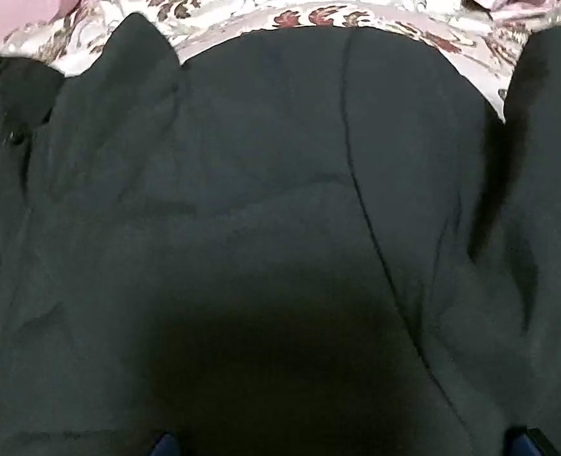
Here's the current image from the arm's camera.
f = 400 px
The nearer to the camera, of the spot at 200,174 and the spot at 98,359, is the spot at 98,359.
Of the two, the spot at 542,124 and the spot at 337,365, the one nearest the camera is the spot at 337,365.
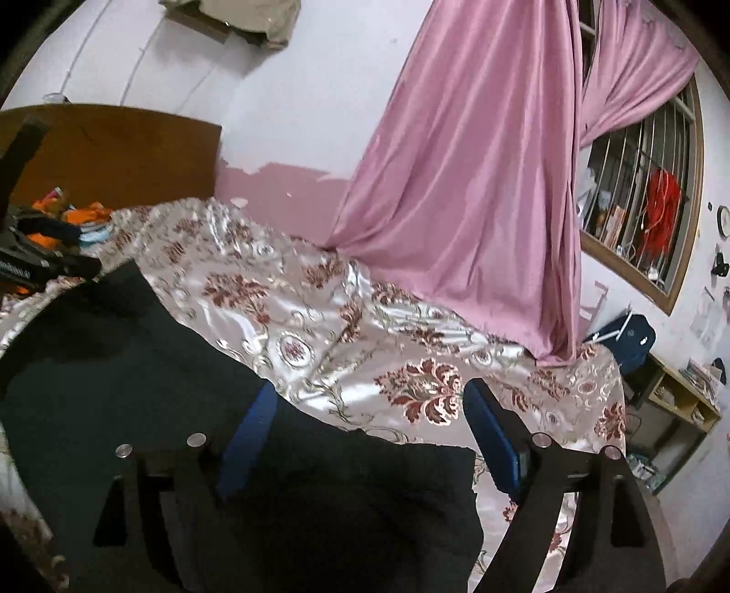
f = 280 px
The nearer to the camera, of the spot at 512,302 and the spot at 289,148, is the spot at 512,302.
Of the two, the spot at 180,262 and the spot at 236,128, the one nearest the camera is the spot at 180,262.
